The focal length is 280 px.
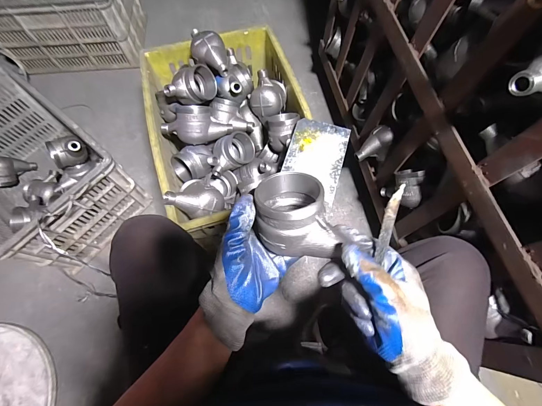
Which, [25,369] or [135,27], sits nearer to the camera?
[25,369]

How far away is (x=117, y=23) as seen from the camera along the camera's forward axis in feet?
3.025

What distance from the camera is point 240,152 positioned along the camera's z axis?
0.722 m

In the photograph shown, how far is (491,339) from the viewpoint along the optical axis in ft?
1.490

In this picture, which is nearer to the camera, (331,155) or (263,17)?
(331,155)

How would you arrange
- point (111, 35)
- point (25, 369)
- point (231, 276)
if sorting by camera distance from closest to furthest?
point (231, 276), point (25, 369), point (111, 35)

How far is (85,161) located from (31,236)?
0.294 m

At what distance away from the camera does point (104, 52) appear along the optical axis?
1.006m

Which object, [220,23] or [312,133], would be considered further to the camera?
[220,23]

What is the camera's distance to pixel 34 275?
81.5 centimetres

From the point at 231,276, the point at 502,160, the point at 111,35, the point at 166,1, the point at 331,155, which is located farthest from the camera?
the point at 166,1

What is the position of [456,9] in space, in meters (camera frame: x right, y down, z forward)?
(0.290, -0.302, 0.432)

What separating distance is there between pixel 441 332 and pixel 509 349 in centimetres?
12.9

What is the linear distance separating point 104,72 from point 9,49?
0.278 meters

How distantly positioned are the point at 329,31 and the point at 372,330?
2.955 ft

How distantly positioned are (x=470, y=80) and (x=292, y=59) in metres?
0.832

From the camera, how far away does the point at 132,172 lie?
3.058 ft

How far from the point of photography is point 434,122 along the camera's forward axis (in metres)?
0.483

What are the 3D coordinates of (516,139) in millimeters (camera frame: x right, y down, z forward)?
(321, -83, 361)

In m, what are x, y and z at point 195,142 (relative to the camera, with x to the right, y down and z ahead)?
(-0.175, -0.141, 0.639)

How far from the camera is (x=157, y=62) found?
0.728m

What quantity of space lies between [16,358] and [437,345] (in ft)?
3.134

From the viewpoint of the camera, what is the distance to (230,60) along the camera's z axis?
743 millimetres
